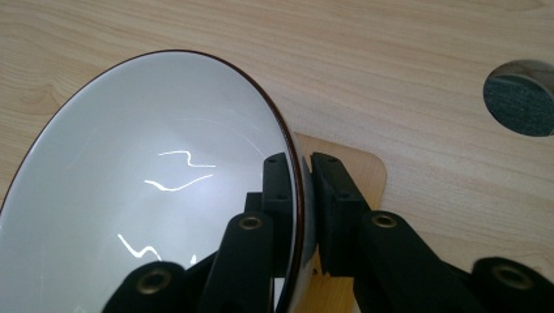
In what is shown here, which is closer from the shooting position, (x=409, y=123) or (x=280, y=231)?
(x=280, y=231)

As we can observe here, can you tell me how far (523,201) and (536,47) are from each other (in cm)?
9.6

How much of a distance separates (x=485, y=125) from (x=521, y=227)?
0.058m

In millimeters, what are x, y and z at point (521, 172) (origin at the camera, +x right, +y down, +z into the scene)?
(134, 9, 154)

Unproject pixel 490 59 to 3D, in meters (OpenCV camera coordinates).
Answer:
(0.131, -0.059, 0.173)

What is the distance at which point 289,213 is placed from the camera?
74 mm

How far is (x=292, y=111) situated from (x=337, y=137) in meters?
0.034

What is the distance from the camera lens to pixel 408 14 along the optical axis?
0.618 ft

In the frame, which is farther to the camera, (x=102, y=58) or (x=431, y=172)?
(x=102, y=58)

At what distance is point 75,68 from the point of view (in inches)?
8.55

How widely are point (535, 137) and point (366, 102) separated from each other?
0.306 feet

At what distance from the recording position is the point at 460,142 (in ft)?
0.532

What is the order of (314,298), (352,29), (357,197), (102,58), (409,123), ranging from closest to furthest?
(357,197) < (314,298) < (409,123) < (352,29) < (102,58)

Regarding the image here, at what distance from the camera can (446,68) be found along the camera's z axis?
0.574 ft

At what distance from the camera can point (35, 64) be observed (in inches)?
8.80

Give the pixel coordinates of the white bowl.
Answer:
(150,189)

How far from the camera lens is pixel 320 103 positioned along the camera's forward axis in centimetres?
18.0

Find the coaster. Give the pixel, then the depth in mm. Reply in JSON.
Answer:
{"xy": [362, 172], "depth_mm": 161}

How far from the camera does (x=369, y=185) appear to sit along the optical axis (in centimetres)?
15.8
